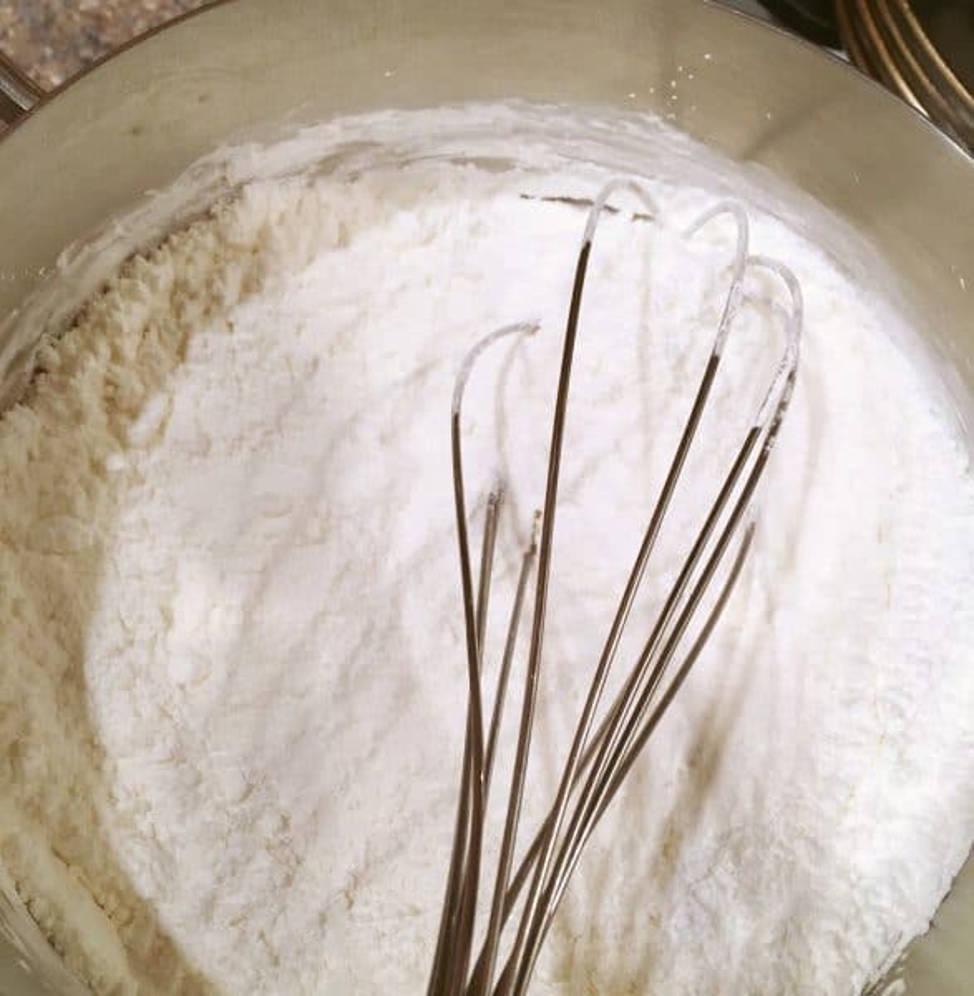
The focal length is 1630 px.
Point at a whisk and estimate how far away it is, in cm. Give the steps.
Pixel: (641, 683)
Opposite edges: (468, 995), (734, 205)
Span in pixels = sqrt((734 - 468)^2 + (995 - 205)^2) = 834 px
True span: about 15.0 cm
Depth = focal length * true span / span in pixels = 1630 * 15.0 / 834 = 29.3 cm
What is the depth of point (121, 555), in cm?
30.0
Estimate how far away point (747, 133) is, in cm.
31.0
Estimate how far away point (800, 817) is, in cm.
30.5
